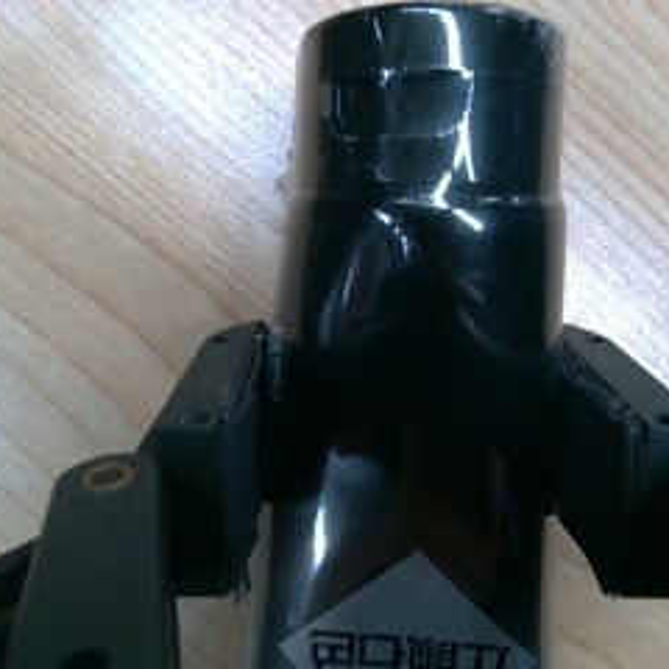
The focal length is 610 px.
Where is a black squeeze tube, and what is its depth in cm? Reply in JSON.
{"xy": [419, 313], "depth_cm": 7.2}
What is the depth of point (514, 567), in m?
0.077
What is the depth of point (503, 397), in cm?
7.5
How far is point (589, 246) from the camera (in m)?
0.112
